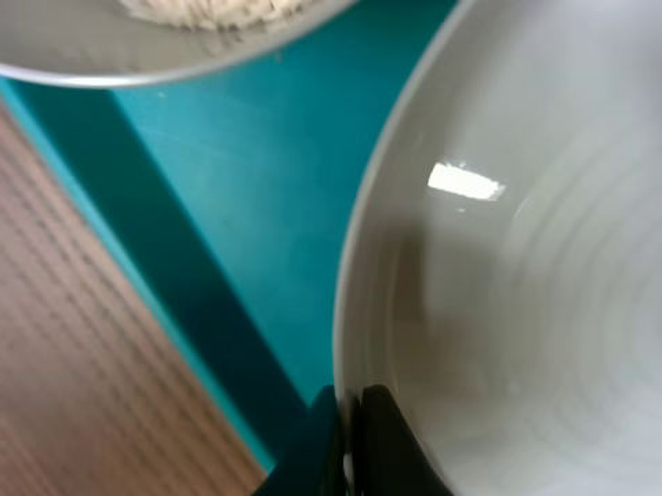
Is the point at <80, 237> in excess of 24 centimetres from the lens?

No.

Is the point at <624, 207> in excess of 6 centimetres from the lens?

Yes.

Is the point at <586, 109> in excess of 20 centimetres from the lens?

No.

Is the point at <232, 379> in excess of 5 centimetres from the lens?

Yes.

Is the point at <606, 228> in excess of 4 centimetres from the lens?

Yes.

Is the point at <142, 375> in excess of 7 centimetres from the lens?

Yes.

